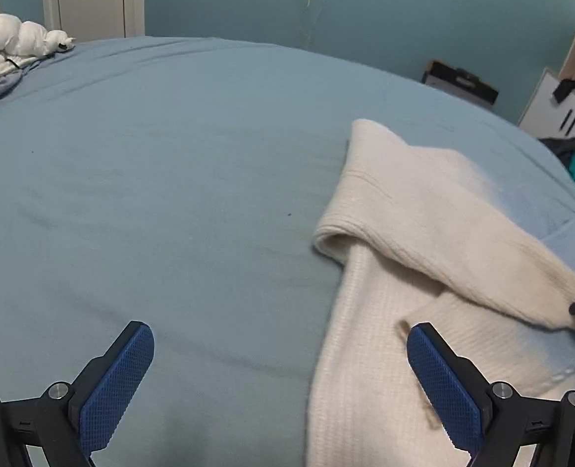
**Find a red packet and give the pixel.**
Can't see any red packet

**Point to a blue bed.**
(157, 188)

